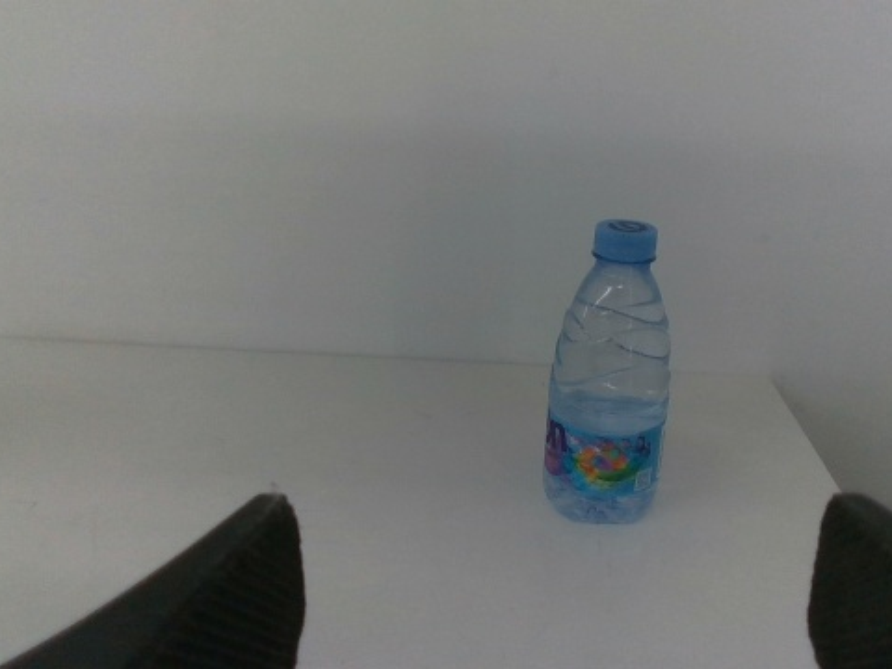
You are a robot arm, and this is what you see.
hand lateral shift for the bottle (inches; positive means right) ... 1.6
gripper advance to level with the bottle (inches) ... 11.8
